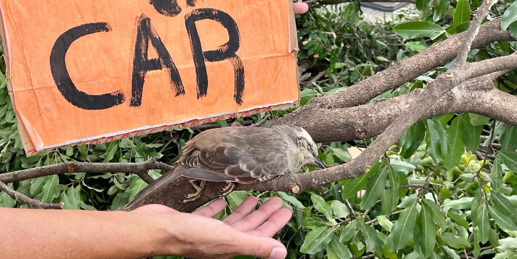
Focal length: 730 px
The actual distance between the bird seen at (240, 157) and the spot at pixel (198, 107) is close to 0.095 m.
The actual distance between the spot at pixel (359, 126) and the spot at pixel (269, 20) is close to 0.181 m.
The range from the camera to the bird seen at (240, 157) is 0.874 m.
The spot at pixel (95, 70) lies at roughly 0.874 m from the camera.
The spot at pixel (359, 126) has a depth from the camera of 0.926 m.
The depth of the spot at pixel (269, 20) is 0.949 m.
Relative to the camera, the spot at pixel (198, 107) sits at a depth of 0.923 m.
